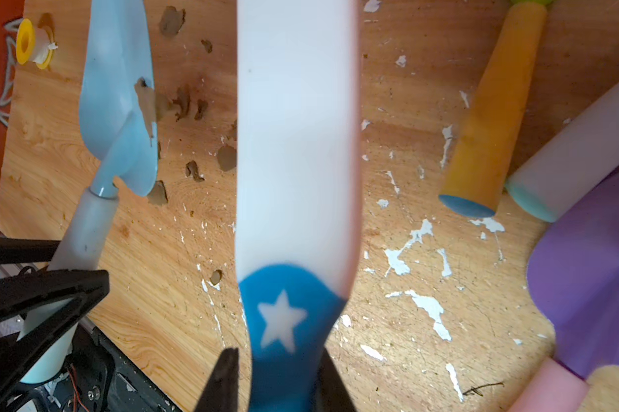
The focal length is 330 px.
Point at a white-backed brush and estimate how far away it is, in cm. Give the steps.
Position in the image: (296, 93)
Endpoints: (236, 200), (361, 201)
Size in the image = √((361 - 236)² + (201 - 200)²) = 125 px
Real size ≈ 2.6 cm
Distance = focal length × real size / size in the image = 330 × 2.6 / 125 = 6.9 cm
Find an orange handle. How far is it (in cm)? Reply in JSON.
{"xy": [499, 108], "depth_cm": 15.9}
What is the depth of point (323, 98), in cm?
6.7
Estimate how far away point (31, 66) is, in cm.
49.4
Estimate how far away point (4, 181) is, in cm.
54.0
